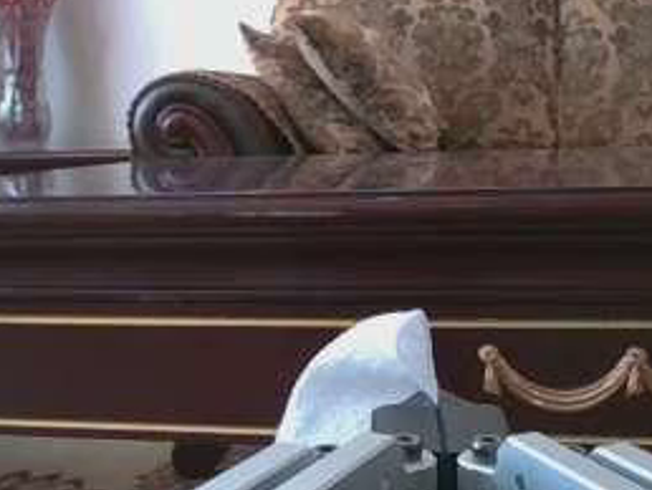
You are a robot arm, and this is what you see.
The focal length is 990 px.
> The spot at pixel (198,352) — depth?
2.7 feet
> Would you say the spot at pixel (160,377) sits under 1 foot away from the camera? Return a boolean.
false
> So how far away from us is the spot at pixel (253,1) in this picture?
9.6 feet
> Estimate, in the real 3D scene, the distance from the spot at pixel (248,82) to the spot at pixel (198,352).
4.4 feet
